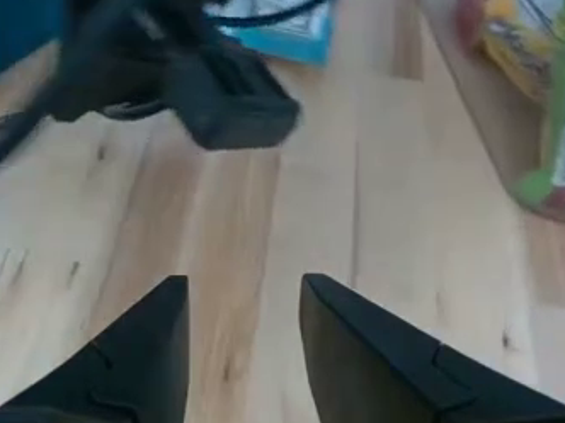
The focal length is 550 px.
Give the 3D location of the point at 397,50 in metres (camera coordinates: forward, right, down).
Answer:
(0.402, 0.079, -0.114)

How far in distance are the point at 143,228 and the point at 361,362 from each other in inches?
8.86

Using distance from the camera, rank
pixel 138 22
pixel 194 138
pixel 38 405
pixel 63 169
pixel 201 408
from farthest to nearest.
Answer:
pixel 63 169, pixel 201 408, pixel 138 22, pixel 194 138, pixel 38 405

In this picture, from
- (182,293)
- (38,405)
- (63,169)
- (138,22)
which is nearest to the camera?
(38,405)

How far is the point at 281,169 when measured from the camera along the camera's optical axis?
0.33m

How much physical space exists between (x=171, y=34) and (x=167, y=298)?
0.15m

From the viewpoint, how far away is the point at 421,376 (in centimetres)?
6.9

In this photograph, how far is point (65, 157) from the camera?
304 mm

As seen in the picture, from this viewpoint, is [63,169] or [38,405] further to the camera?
[63,169]

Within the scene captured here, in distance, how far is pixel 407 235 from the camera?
31.3 centimetres

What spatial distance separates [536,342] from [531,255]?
5.1 centimetres

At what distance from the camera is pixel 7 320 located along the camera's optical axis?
24.6 cm

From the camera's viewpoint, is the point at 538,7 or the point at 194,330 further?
the point at 538,7

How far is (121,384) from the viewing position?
6.1 centimetres

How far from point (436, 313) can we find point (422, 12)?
9.77 inches

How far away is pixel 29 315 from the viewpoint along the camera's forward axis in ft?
0.82

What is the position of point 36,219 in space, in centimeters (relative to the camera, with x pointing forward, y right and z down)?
(27.8, -13.1, 0.5)

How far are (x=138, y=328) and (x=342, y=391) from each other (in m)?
0.03

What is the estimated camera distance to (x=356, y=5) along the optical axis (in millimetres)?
424

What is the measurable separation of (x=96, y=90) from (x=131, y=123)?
0.08 m

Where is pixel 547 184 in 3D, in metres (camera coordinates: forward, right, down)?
(0.325, 0.143, -0.015)

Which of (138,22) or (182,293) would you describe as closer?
(182,293)

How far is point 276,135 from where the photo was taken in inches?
8.75
